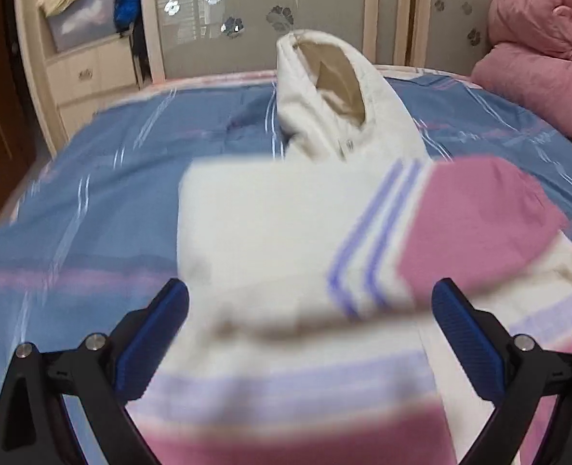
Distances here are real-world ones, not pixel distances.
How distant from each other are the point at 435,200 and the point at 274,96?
19.25 inches

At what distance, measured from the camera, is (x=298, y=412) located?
0.180 metres

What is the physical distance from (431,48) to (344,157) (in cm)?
96.0

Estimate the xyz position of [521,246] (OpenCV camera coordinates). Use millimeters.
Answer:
(221, 21, 216)

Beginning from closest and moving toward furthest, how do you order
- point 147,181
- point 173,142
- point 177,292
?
point 177,292 < point 147,181 < point 173,142

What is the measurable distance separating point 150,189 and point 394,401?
1.232ft

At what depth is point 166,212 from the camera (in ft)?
1.147

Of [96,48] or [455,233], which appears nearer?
[455,233]

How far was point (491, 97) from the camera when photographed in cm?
68.2

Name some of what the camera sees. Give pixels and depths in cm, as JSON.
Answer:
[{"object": "jacket", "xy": [309, 395], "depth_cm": 18.9}]

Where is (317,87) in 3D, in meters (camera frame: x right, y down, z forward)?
(0.055, -0.263, 0.492)

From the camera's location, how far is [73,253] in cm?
30.3

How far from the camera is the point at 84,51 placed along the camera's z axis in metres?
0.786

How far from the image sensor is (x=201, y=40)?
2.696 ft

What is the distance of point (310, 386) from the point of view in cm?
19.5

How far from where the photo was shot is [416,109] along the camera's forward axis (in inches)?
24.35

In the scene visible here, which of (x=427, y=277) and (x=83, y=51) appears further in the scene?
(x=83, y=51)

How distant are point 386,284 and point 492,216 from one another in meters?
0.149
